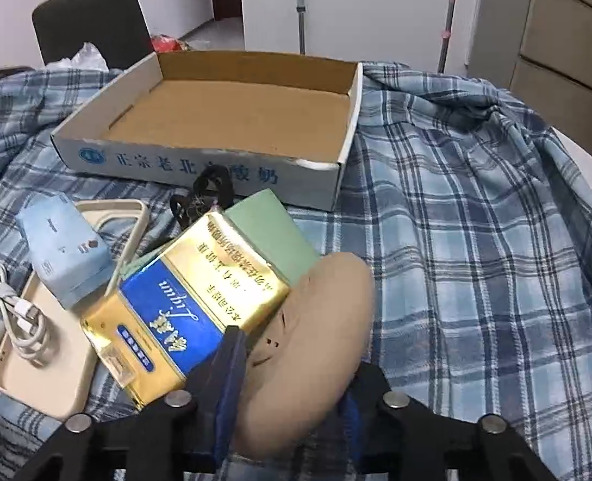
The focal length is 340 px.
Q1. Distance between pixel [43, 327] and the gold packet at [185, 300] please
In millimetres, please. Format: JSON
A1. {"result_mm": 90}

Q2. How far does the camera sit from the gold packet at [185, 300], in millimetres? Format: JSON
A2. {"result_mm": 136}

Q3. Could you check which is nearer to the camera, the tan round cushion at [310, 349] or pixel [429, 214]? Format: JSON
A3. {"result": "tan round cushion at [310, 349]"}

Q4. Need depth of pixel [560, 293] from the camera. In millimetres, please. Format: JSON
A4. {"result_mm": 173}

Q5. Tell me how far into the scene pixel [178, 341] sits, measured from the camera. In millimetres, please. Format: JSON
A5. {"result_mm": 129}

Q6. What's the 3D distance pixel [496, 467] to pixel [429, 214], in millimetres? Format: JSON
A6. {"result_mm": 191}

